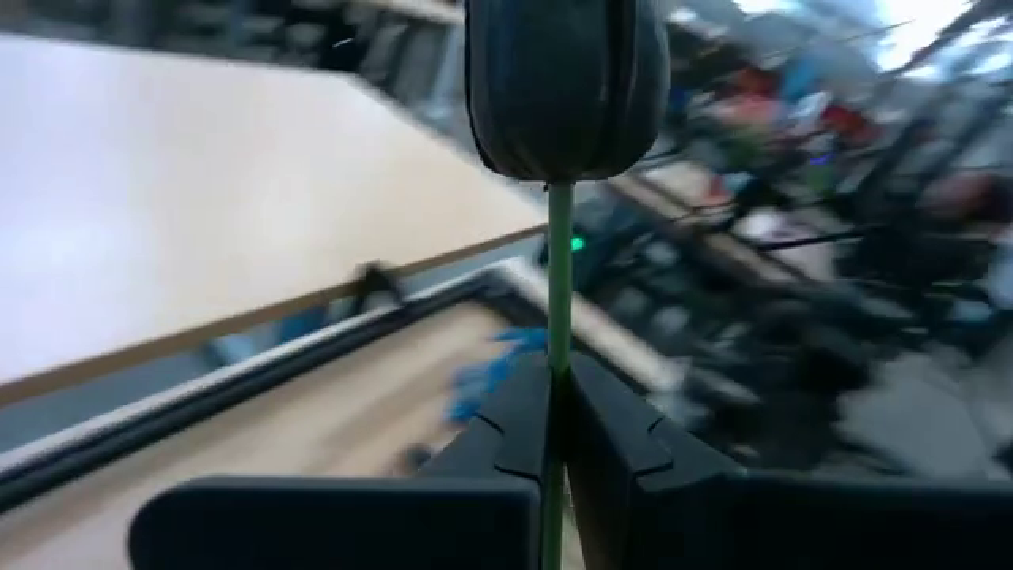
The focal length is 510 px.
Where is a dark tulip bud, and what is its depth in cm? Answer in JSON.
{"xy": [564, 56], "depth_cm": 8.3}
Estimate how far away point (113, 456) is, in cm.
37.1
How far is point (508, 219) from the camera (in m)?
1.03
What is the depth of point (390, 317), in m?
0.61
